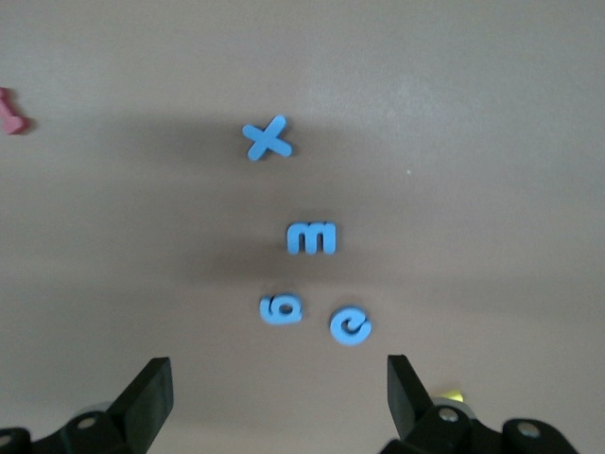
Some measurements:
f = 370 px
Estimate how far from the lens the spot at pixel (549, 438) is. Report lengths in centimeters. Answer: ~9.2 centimeters
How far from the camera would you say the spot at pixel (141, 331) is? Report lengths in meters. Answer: ~0.321 meters
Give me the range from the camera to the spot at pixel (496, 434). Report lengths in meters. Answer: ~0.103 meters
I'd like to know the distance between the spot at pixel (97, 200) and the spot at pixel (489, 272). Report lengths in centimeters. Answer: ~31.8 centimeters
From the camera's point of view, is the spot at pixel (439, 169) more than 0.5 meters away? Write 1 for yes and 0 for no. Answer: 0
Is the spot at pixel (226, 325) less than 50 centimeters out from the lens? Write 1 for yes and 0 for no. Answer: 1
